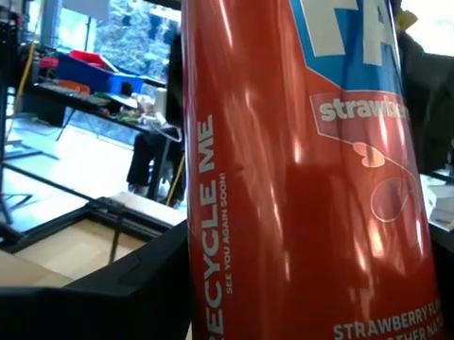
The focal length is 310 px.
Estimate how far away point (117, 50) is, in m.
3.319
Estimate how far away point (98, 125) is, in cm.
347.9
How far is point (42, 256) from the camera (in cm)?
51.7
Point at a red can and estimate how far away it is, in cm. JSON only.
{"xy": [311, 170], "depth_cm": 6.7}
